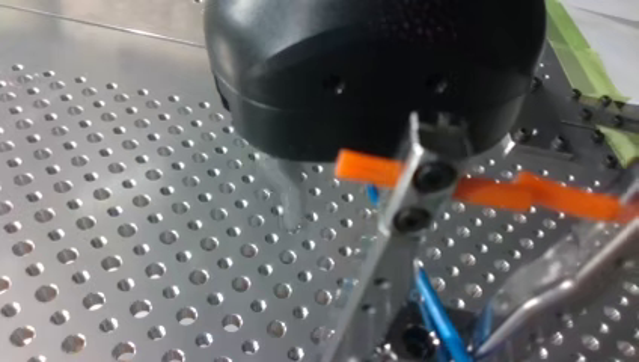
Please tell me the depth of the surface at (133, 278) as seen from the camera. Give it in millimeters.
About 211 mm.
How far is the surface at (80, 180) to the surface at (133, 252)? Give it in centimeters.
About 6 cm.
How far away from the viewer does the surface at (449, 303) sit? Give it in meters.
About 0.23 m.
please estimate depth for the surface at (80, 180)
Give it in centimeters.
About 24 cm.
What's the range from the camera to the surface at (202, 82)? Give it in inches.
About 13 in.
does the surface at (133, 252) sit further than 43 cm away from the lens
Nope.
